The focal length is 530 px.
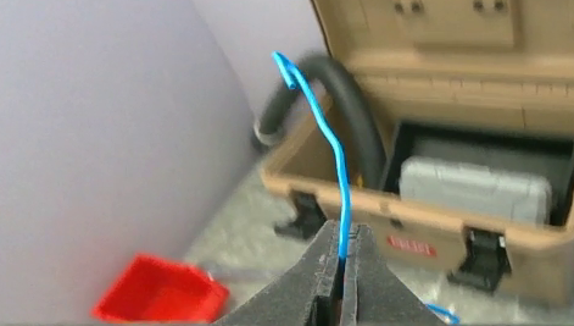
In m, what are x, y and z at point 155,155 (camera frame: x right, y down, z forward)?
(-0.227, -0.013, 0.977)

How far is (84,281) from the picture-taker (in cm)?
90.0

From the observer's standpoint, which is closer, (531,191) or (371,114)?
(531,191)

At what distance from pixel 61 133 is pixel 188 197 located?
266 millimetres

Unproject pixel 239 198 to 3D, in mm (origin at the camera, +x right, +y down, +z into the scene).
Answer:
(-89, 69, 1062)

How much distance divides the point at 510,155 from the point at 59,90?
66.8cm

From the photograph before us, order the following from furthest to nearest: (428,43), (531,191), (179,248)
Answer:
(179,248) → (428,43) → (531,191)

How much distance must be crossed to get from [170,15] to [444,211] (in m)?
0.620

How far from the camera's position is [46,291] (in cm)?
85.6

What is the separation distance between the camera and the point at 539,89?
0.669 meters

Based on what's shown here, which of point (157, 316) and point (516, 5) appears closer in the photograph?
point (516, 5)

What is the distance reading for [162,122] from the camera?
98.2cm

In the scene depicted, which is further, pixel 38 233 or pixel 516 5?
pixel 38 233

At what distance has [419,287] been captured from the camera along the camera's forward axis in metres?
0.740

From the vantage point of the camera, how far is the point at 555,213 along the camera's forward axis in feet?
2.043

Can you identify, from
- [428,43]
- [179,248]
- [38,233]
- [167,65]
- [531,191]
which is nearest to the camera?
[531,191]

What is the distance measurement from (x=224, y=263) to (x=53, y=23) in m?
0.457

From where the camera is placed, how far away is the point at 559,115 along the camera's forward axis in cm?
65.3

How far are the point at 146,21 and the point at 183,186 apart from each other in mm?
300

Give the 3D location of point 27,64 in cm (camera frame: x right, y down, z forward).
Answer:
(-35.9, -13.8, 80.0)

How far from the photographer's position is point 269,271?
0.885 meters

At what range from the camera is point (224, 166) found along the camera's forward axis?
3.626 feet

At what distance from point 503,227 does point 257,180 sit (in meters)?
0.611
